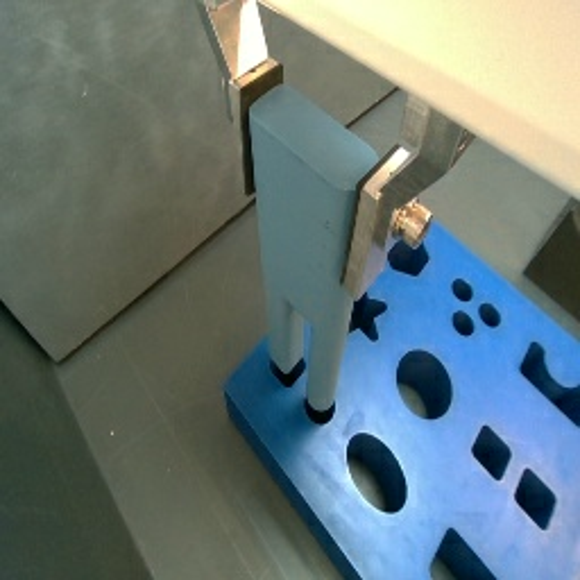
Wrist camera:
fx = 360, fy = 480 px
Where in the image do you see a flat blue board, and how far from the camera (in cm)? (Use 'absent' if it's out of view.) -> column 442, row 445, 25 centimeters
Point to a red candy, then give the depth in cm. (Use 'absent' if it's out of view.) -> absent
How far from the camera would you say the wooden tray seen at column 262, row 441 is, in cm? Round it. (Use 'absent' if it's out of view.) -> absent
